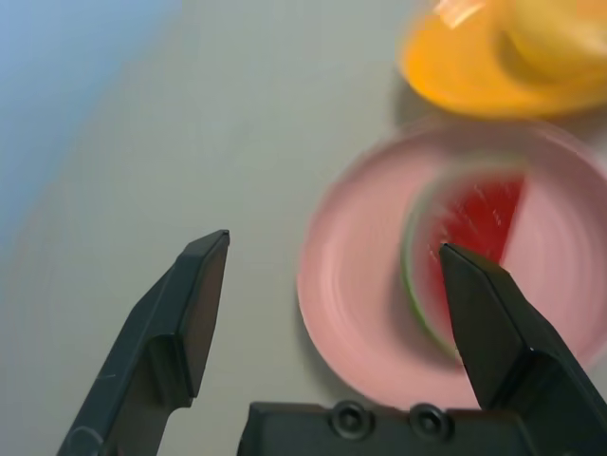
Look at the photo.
* **point column 215, row 252 distance from lens:** 10.9 centimetres
* **point column 195, row 294 distance from lens:** 9.1 centimetres
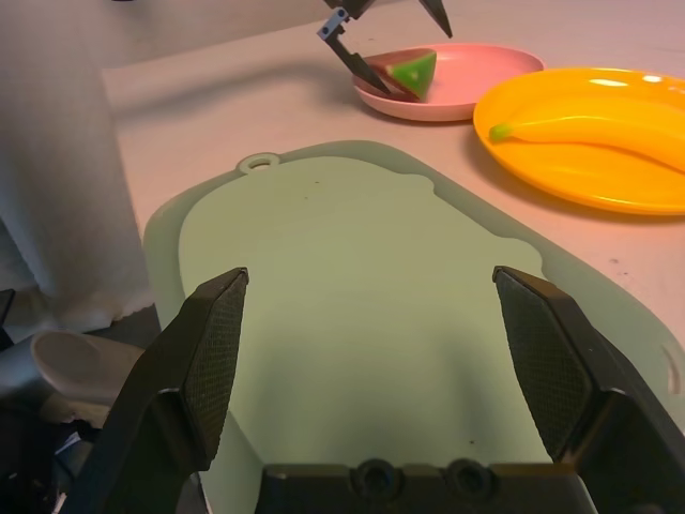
* **point column 195, row 129 distance from lens:** 40.8 centimetres
* **point column 622, row 187 distance from lens:** 26.6 centimetres
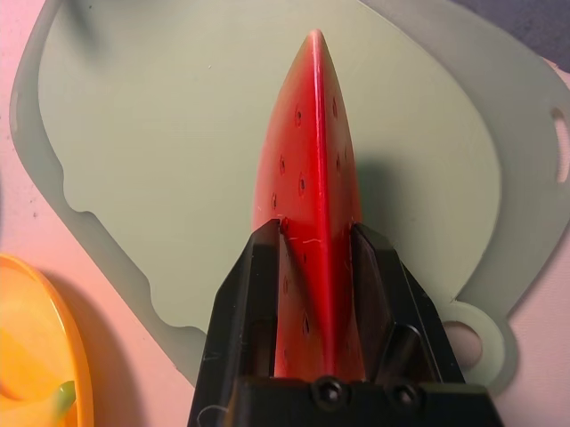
* **point column 20, row 174 distance from lens:** 25.3 centimetres
* **point column 409, row 92 distance from lens:** 14.7 centimetres
